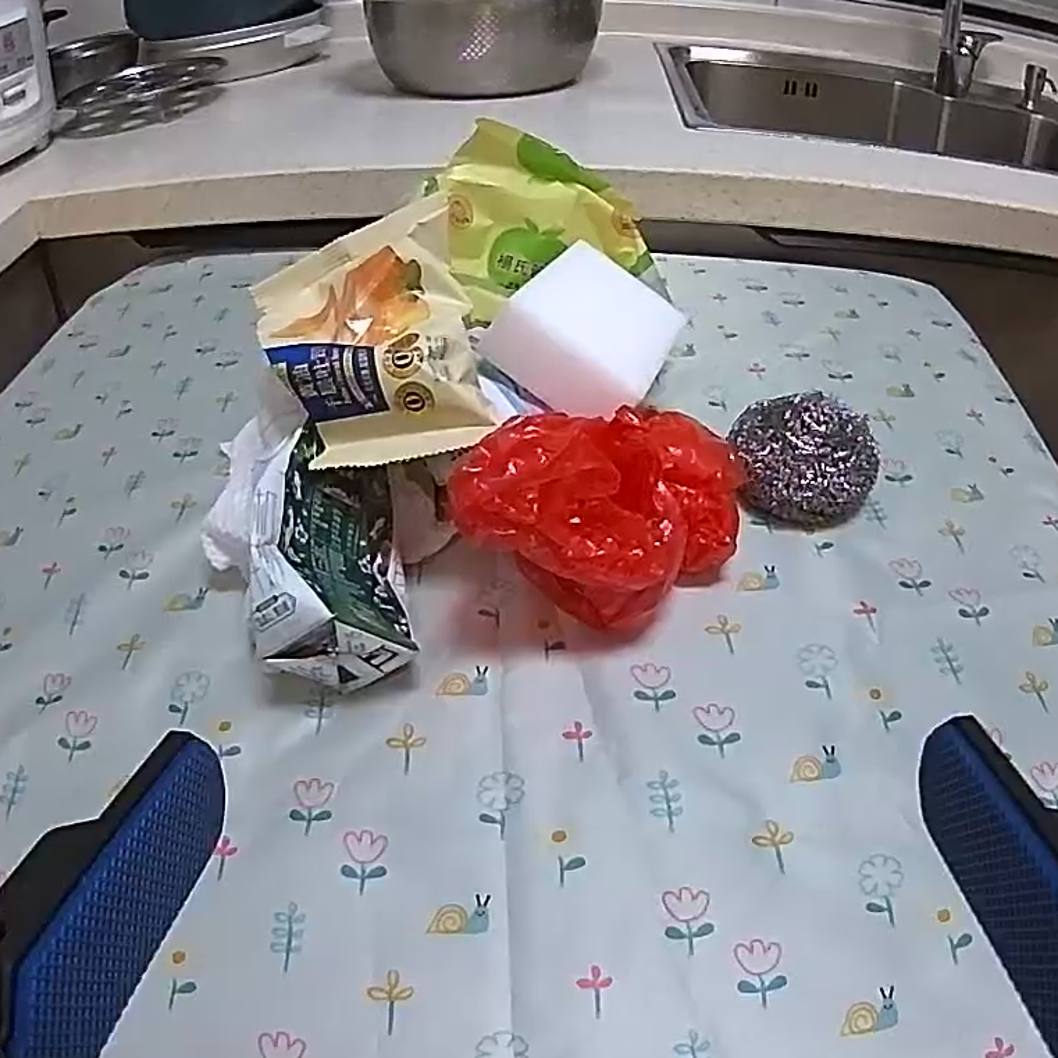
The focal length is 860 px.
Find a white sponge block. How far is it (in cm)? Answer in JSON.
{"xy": [584, 334], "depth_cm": 35.2}
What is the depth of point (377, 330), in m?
0.342
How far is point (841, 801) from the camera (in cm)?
27.9
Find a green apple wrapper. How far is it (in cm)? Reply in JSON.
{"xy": [542, 221], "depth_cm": 43.5}
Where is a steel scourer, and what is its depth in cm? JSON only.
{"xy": [805, 459], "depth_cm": 38.5}
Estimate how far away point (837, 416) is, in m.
0.405
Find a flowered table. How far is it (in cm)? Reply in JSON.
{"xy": [562, 966], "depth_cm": 23.6}
